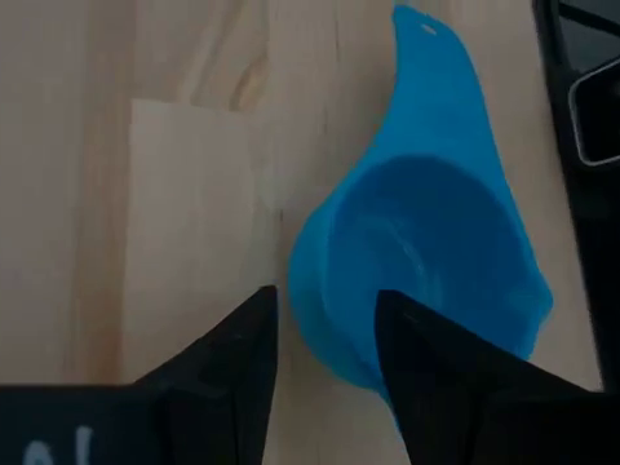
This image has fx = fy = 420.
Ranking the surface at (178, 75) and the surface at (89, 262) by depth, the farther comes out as the surface at (178, 75).
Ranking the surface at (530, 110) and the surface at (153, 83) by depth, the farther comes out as the surface at (530, 110).
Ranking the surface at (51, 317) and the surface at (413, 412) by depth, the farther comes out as the surface at (51, 317).
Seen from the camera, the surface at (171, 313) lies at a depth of 123 mm.
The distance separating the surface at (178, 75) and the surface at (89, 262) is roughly 68 mm.
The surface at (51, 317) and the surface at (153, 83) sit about 78 mm from each other.
